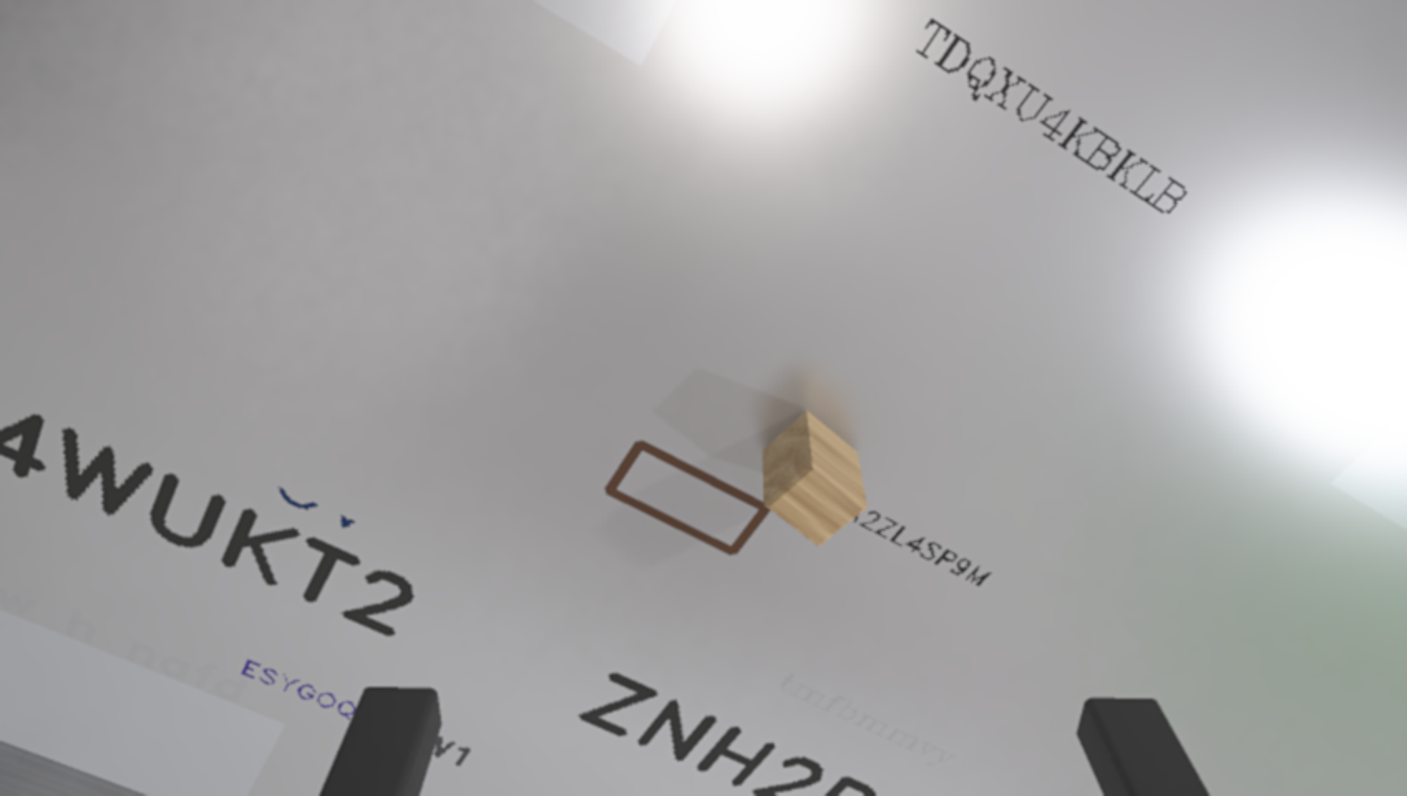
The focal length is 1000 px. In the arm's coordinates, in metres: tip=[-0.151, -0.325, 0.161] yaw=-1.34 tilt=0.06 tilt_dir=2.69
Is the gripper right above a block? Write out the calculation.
Block: pixel (812, 480)
Where the gripper would land: (752, 283)
Gap right in the image ≈ 0.018 m
Gap up in the image ≈ -0.042 m
Image right, in the arm's axes = (cos(yaw), sin(yaw)) = (cos(-1.34), sin(-1.34)) = (0.229, -0.973)
Image up, in the arm's axes = (-sin(yaw), cos(yaw)) = (0.973, 0.229)
Move = gap right × image right + gap up × image up = 0.018 × (0.229, -0.973) + (-0.042) × (0.973, 0.229) = (-0.037, -0.027) m
Target = tip + move = (-0.151, -0.325) + (-0.037, -0.027) = (-0.188, -0.352) m
Length of the move = √((-0.037)² + (-0.027)²) = 0.046 m
Lined up (within 0.02 m)? 0.046 ≥ 0.02, so no
